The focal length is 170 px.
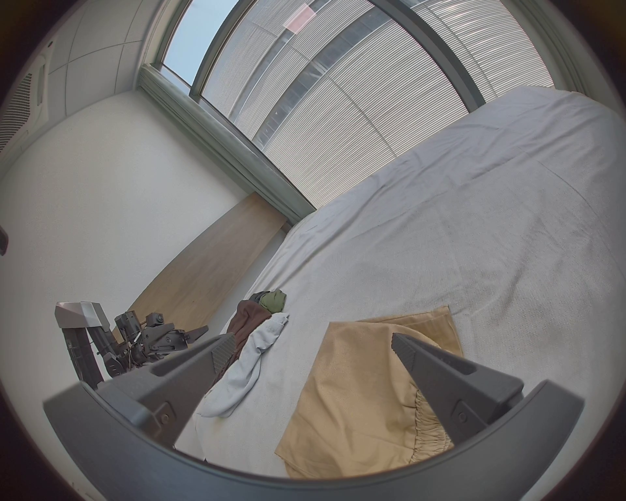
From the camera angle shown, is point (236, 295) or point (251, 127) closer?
point (236, 295)

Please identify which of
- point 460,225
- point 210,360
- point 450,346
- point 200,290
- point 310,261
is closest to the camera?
point 210,360

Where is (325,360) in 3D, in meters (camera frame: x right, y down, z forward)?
(0.021, 0.174, 0.240)

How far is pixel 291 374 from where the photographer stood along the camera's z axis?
30.2cm

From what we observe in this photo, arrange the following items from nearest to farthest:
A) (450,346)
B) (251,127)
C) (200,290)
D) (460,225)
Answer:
1. (450,346)
2. (460,225)
3. (200,290)
4. (251,127)

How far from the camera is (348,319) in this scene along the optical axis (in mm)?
313

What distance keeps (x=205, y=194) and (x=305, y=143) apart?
857mm

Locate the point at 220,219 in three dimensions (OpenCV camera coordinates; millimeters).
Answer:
(-657, -227, 1113)

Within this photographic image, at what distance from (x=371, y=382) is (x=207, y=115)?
1766mm

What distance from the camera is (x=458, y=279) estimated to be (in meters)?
0.196

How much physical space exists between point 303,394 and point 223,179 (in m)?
1.581

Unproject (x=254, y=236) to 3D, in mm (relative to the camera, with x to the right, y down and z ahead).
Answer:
(-434, -105, 1224)

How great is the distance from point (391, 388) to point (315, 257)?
0.524 m

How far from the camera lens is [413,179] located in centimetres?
49.8

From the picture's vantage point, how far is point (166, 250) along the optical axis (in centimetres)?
85.1

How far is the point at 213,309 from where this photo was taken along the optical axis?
86.3 cm

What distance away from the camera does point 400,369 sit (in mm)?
147

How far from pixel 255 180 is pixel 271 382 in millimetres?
1351

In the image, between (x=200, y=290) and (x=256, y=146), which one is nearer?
(x=200, y=290)

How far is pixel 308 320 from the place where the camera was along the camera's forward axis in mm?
403

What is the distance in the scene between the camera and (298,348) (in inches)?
13.86

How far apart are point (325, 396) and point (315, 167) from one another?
1.317 meters

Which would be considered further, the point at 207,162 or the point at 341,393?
the point at 207,162
